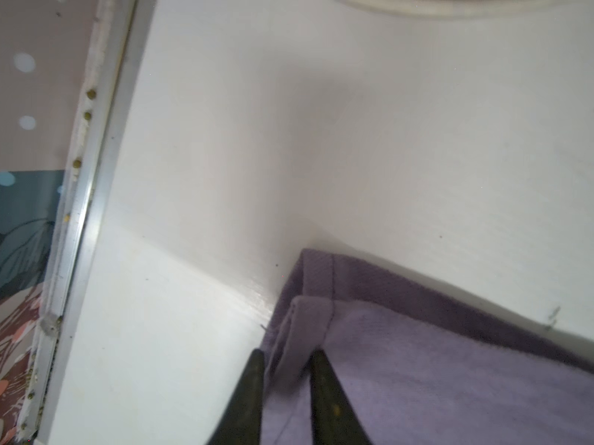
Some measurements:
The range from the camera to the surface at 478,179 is 4 inches.
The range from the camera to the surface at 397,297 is 4 inches.
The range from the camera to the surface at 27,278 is 7 inches.
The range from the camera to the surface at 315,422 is 3 inches.
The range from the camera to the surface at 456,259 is 4 inches.
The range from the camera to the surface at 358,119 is 4 inches.
